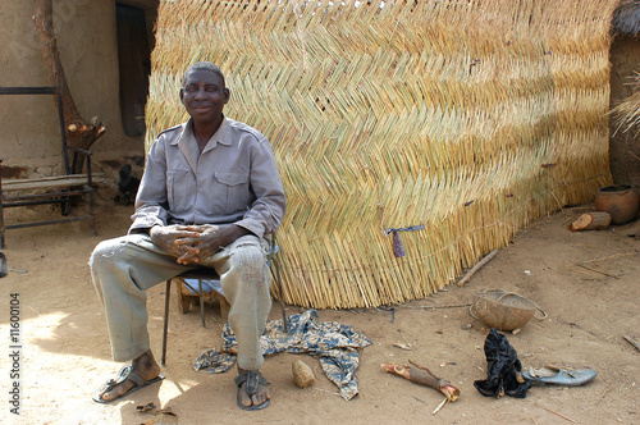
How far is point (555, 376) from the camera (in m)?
2.674
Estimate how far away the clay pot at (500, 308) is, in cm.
323.0
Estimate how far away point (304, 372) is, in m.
2.684
